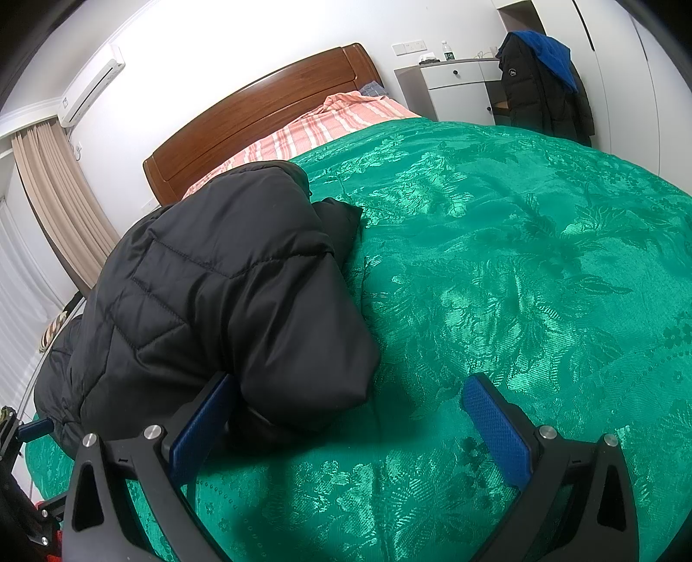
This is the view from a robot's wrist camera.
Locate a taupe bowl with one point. not visible
How far apart, point to point, are the point at [241, 320] and the jacket located at [225, 294] (mm)? Number only. 13
camera to the brown wooden headboard located at [260, 108] distance pls
Answer in mm. Number only. 1466
How far away from the viewer does the point at [318, 246] sit (mm)? Number only. 117
Point to a white cabinet. [454, 87]
